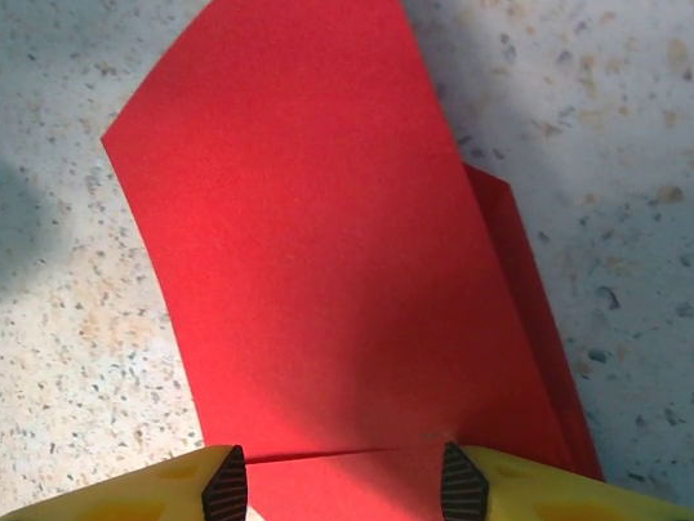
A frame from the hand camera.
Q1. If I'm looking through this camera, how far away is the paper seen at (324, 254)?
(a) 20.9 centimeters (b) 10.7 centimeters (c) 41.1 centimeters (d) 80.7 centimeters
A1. (b) 10.7 centimeters

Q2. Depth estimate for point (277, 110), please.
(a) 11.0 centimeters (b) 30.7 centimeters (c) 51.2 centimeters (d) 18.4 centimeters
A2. (a) 11.0 centimeters

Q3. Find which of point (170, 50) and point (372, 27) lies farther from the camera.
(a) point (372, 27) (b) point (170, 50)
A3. (b) point (170, 50)

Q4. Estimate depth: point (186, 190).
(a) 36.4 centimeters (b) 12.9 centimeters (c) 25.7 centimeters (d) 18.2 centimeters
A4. (b) 12.9 centimeters

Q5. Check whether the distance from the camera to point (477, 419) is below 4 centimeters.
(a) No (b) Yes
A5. (a) No

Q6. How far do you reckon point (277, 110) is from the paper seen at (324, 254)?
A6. 3.3 centimeters

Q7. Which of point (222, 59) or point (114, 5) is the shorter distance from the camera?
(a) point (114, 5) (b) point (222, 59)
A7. (b) point (222, 59)

